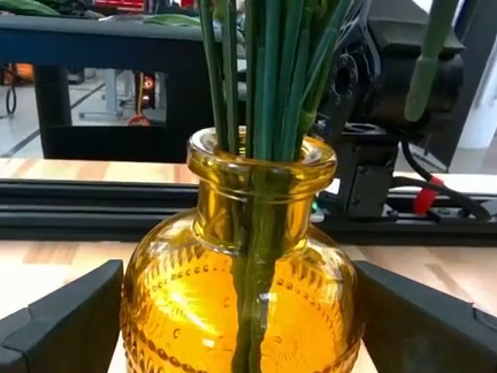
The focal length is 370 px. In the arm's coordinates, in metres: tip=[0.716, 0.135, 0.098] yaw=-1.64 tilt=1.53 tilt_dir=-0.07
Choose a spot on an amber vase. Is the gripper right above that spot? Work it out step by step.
Amber vase: pixel (238, 302)
Going straight down, the gripper lands: below the picture
Offset right in the picture: about -0.003 m
Offset up in the picture: about -0.028 m (measured in the arm's xy plane; from this camera angle, the point appears above the landing spot)
Picture right, in the arm's axes = (cos(yaw), sin(yaw)) = (cos(-1.64), sin(-1.64)) = (-0.069, -0.998)
Picture up, in the arm's axes = (-sin(yaw), cos(yaw)) = (0.998, -0.069)
Move = offset right * picture right + offset up * picture up = -0.003 * (-0.069, -0.998) + (-0.028) * (0.998, -0.069) = (-0.028, 0.005) m
Target = tip + move = (0.716, 0.135) + (-0.028, 0.005) = (0.688, 0.140) m
Length of the move = sqrt((-0.028)^2 + 0.005^2) = 0.028 m
Lined up (within 0.02 m)? 0.028 >= 0.02, so no
